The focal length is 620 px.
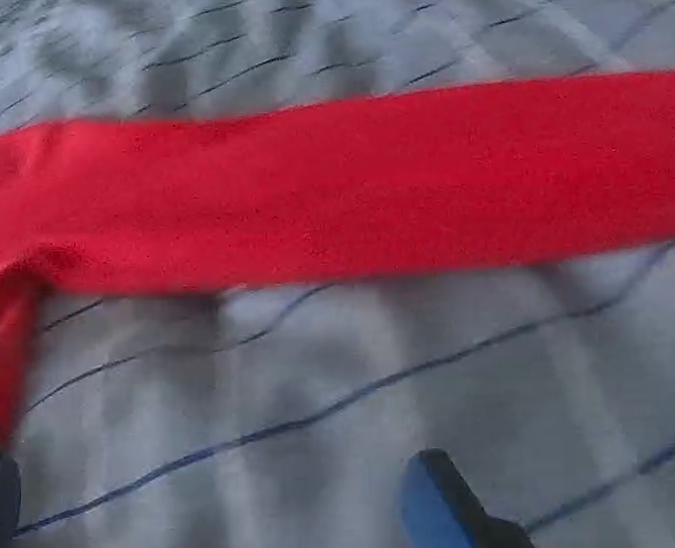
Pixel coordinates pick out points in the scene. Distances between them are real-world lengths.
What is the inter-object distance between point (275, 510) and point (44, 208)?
0.227m

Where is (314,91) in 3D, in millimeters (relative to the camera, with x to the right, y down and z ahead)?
(-10, -97, 319)

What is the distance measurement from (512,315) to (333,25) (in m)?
0.255

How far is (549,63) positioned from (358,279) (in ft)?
0.452

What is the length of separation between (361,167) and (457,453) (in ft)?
0.436

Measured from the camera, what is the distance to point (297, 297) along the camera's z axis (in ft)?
0.727

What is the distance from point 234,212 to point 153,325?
0.192ft

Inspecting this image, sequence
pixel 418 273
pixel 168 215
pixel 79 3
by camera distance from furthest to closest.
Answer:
pixel 79 3
pixel 168 215
pixel 418 273

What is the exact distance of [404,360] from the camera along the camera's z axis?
0.180 meters

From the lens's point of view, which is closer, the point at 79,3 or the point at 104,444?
the point at 104,444

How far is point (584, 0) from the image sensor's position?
276mm

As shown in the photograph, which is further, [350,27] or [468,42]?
[350,27]

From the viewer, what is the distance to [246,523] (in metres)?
0.160

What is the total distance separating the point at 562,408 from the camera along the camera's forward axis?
15.3 centimetres

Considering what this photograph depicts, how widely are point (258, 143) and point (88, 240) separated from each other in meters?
0.092

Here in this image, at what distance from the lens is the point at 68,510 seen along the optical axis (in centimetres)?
17.7

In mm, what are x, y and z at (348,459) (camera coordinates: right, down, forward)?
(4, 50, 164)

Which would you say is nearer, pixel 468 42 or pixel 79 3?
pixel 468 42

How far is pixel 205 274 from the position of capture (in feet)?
0.787

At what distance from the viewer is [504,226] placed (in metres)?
0.204

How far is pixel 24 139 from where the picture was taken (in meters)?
0.381

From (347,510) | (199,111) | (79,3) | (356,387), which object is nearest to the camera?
(347,510)

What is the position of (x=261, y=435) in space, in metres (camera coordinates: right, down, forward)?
(-0.022, 0.048, 0.178)
